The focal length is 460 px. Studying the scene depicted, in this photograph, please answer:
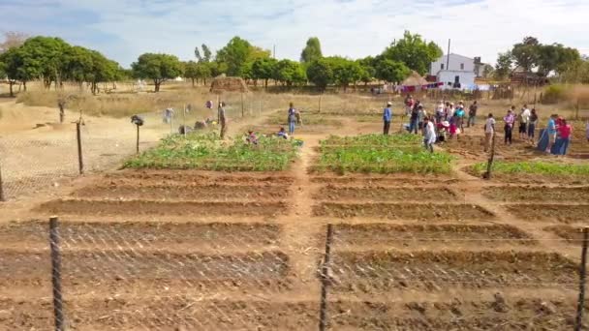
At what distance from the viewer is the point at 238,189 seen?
1073cm

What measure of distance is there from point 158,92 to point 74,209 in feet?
135

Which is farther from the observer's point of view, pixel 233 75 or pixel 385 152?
pixel 233 75

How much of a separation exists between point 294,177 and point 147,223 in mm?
4704

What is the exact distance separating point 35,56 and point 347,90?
33.5 m

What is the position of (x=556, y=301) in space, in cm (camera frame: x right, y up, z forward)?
(325, -169, 566)

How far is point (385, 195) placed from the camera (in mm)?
10406

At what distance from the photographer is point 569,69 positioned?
42844 mm

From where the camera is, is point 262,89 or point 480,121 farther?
point 262,89

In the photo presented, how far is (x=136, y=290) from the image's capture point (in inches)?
225

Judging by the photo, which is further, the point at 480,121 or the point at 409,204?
the point at 480,121

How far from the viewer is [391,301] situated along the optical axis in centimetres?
554

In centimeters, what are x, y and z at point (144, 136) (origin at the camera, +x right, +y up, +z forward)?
(-629, 120, 1920)

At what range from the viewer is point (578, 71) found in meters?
38.6

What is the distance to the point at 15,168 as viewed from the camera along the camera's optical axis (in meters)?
12.6

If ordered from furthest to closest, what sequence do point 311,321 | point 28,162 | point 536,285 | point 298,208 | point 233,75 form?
1. point 233,75
2. point 28,162
3. point 298,208
4. point 536,285
5. point 311,321

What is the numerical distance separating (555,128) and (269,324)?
1466 centimetres

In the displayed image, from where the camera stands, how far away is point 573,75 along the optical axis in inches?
1531

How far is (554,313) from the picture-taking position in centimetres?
538

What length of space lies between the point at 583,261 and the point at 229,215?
241 inches

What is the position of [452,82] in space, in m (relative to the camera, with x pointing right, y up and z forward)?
(20.22, 10.57, 58.31)

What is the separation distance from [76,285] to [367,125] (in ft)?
66.9

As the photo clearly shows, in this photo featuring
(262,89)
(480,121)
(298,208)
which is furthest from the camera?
(262,89)
